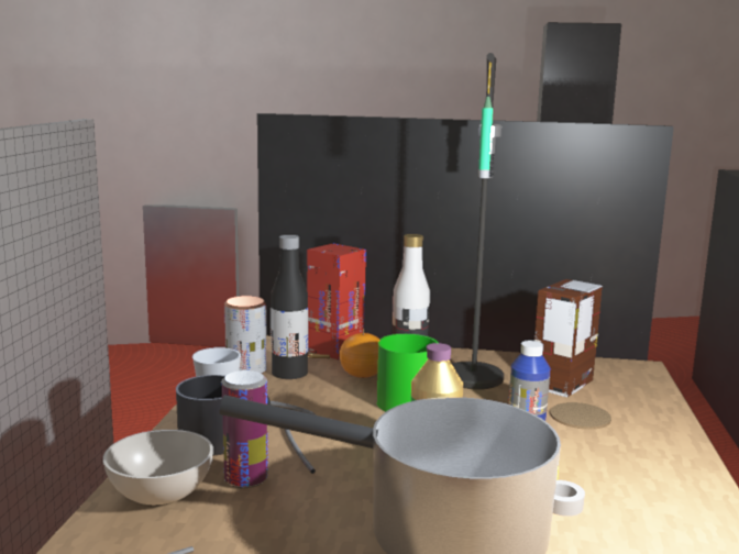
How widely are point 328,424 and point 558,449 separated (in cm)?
24.3

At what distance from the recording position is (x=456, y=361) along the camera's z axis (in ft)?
4.67

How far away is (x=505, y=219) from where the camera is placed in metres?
1.58

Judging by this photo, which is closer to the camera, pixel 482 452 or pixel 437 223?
pixel 482 452

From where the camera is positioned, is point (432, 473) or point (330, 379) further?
point (330, 379)

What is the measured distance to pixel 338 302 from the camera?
1.39 metres

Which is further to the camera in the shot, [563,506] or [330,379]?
[330,379]

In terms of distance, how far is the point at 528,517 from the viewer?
31.74 inches

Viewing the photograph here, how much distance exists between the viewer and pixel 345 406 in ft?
4.01

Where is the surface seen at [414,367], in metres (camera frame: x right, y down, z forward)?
(0.064, 0.131, 1.171)

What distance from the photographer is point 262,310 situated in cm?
131.0

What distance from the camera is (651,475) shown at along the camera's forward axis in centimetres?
102.9

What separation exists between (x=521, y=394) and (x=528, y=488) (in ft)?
1.23

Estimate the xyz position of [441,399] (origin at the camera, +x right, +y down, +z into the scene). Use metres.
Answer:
(0.086, 0.146, 0.964)

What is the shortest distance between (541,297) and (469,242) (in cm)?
35.9

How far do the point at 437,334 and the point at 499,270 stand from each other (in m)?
0.18

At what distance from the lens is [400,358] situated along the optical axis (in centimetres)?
116.9
